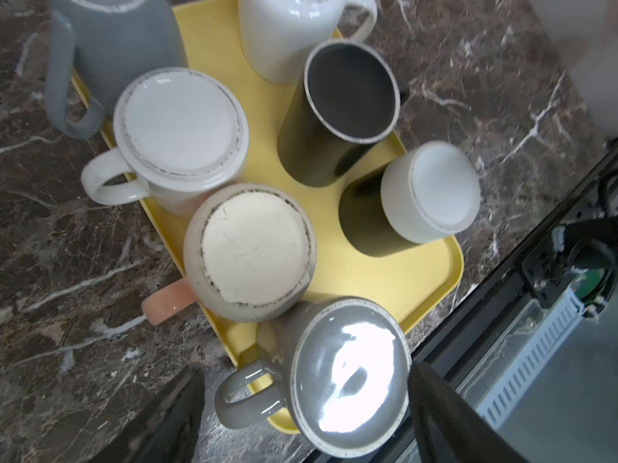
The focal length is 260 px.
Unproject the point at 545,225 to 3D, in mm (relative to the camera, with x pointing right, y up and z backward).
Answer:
(344, 8, -379)

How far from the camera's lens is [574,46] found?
1.624 feet

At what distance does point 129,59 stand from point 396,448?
0.383 meters

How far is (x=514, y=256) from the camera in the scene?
0.352m

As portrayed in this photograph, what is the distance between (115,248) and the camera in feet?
0.705

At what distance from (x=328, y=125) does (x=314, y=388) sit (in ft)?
0.501

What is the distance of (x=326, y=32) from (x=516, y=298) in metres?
0.373

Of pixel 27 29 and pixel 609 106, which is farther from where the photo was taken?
pixel 609 106

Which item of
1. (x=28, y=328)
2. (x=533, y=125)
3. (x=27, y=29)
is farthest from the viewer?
(x=533, y=125)

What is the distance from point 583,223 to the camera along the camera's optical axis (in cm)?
34.9

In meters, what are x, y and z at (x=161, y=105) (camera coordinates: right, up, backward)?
(-0.093, 0.074, -0.164)

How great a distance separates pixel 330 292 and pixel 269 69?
0.220 metres

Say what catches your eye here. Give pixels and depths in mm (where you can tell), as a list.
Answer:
- handle [245,391]
- yellow tray [381,272]: 285 mm

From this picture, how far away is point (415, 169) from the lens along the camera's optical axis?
0.190m

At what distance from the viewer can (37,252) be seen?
0.652 ft

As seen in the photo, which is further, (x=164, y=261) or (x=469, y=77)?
(x=469, y=77)

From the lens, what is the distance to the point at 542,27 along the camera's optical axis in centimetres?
46.0

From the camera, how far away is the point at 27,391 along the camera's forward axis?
0.184 meters
